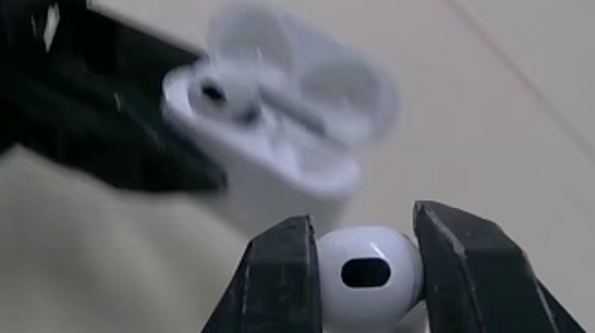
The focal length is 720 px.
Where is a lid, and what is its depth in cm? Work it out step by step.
Location: (308, 72)
Endpoints: (218, 18), (393, 124)
Span in the image = sqrt((393 - 218)**2 + (124 - 18)**2) = 205 px
Real span ~ 5.2 cm
Depth = focal length * real span / span in the image = 720 * 5.2 / 205 = 18.3 cm
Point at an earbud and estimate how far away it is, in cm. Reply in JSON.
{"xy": [369, 265], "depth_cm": 9.3}
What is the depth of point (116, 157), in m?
0.171
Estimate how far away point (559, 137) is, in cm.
38.9
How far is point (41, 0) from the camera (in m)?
0.183
